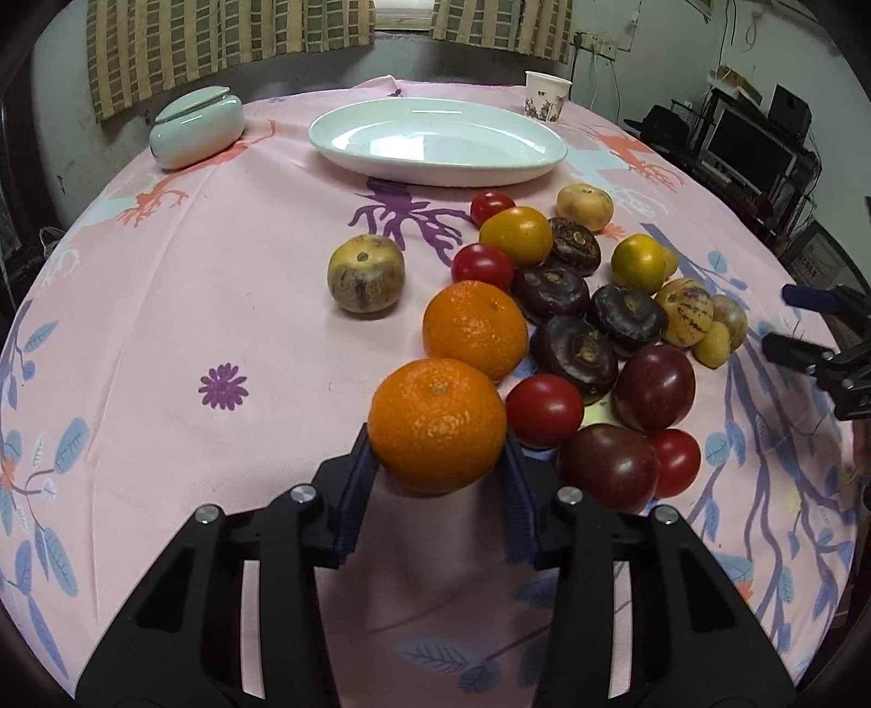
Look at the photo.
**Question:** I'd like to know the width of the orange seen at (436, 416). Report lengths in centimetres. Roughly is fine. Just the number.
**Answer:** 4

**Question:** Determine whether the white plate or the orange seen at (436, 416) is closer to the camera.
**Answer:** orange

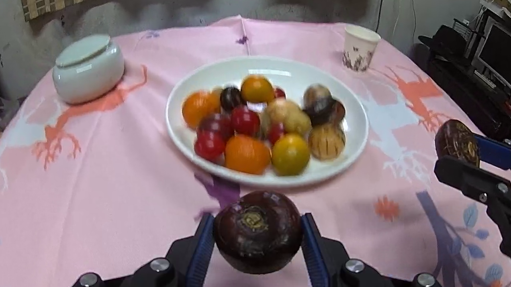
**Question:** I'd like to know the width of the big dark purple fruit seen at (257, 231). Report lengths in centimetres. Roughly is fine. Just the number.
**Answer:** 4

**Question:** Determine whether the big dark purple fruit seen at (257, 231) or the lid seen at (90, 46) is closer to the camera.
**Answer:** big dark purple fruit

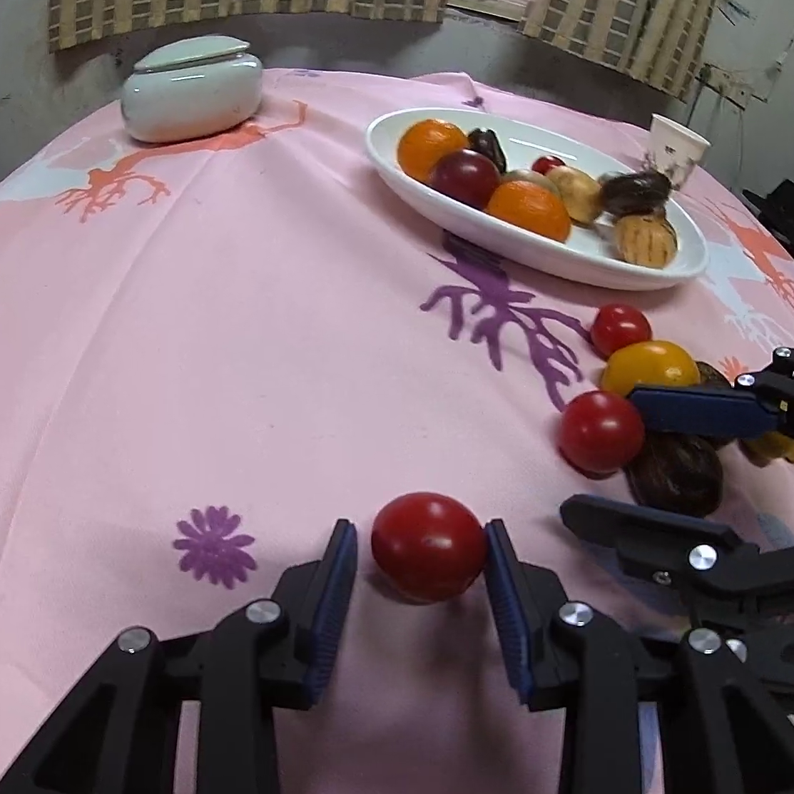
**Question:** I'd like to know the width of the red tomato seen at (426, 540). Report lengths in centimetres. Roughly is fine. Just the number.
**Answer:** 3

**Question:** Determine whether the pink patterned cloth or the paper cup is closer to the camera.
**Answer:** pink patterned cloth

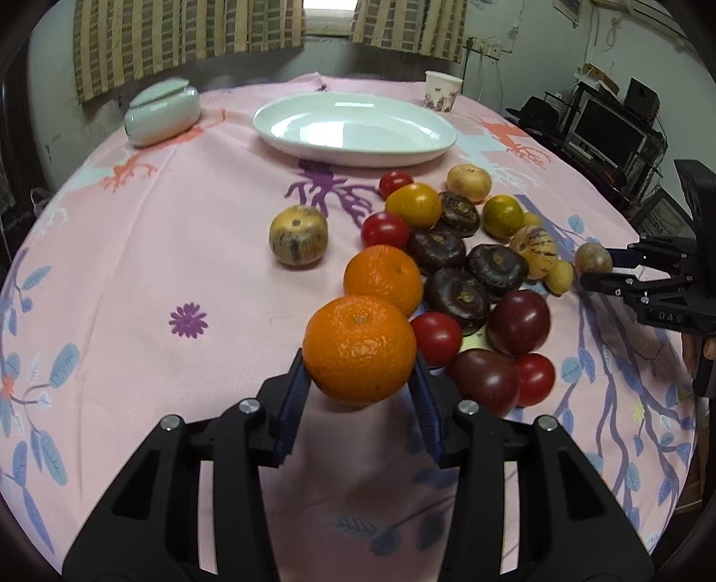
**Question:** I'd like to know the width of the brown round fruit seen at (299, 231). Report lengths in centimetres. Roughly is fine. Just the number.
**Answer:** 4

**Question:** Determine whether the white plate or the paper cup is closer to the camera.
**Answer:** white plate

